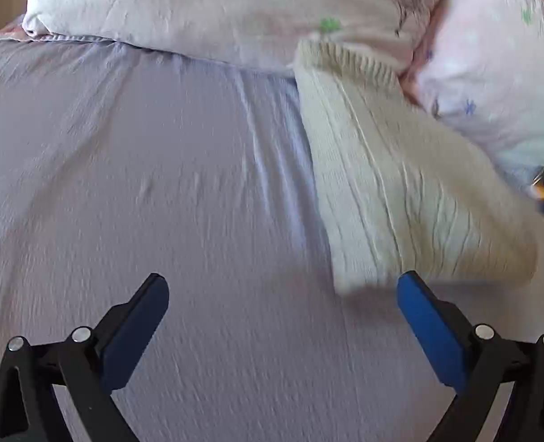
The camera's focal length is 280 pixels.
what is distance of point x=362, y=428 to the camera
Looks like 11.6 cm.

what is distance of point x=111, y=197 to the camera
Looks like 14.1 cm.

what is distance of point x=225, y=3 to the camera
Looks like 19.6 cm.

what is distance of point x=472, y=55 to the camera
Looks like 24.8 cm.

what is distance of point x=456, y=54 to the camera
Looks like 26.1 cm.

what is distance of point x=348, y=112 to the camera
Looks like 17.1 cm.

